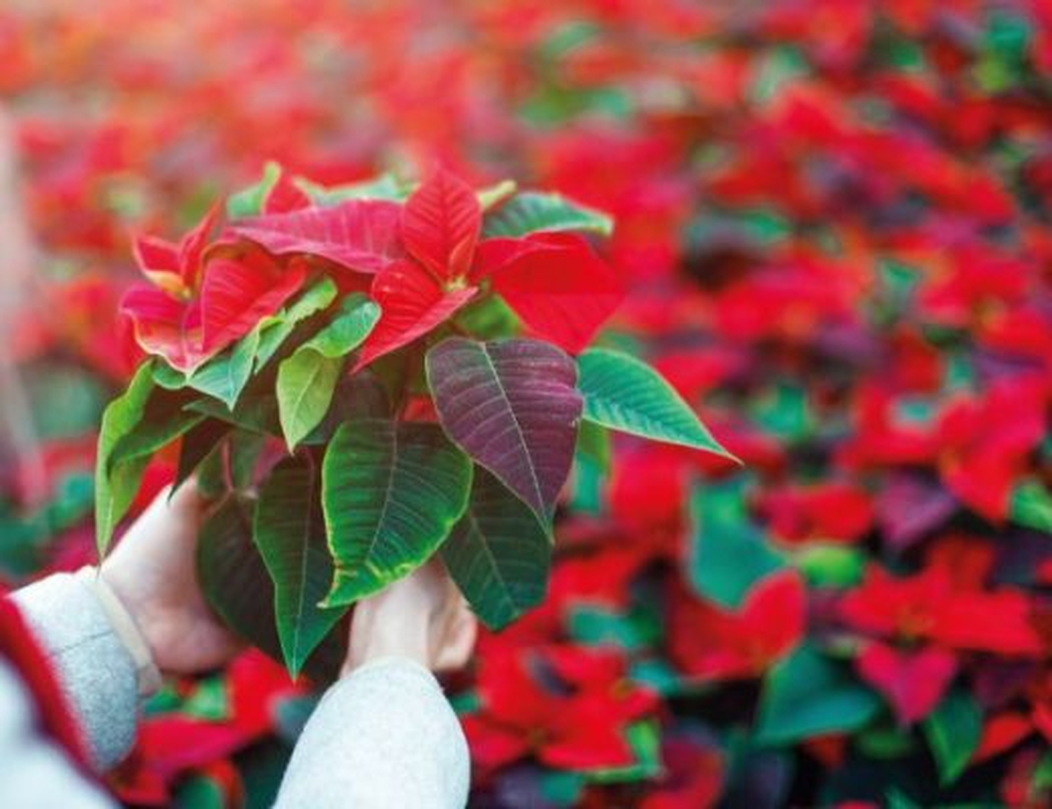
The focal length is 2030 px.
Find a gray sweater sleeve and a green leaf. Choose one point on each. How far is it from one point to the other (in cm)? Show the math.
Gray sweater sleeve: pixel (85, 662), depth: about 111.2 cm
Green leaf: pixel (296, 559), depth: about 107.4 cm
Difference across the image: about 13.4 cm
Depth difference = 111.2 - 107.4 = 3.8 cm
Distance = sqrt(difference across the image^2 + depth difference^2) = sqrt(13.4^2 + 3.8^2) = 13.9 cm
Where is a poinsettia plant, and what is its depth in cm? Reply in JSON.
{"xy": [377, 391], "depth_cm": 111.9}
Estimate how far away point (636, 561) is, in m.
1.503
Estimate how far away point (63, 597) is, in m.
1.125
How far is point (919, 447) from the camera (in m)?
1.497
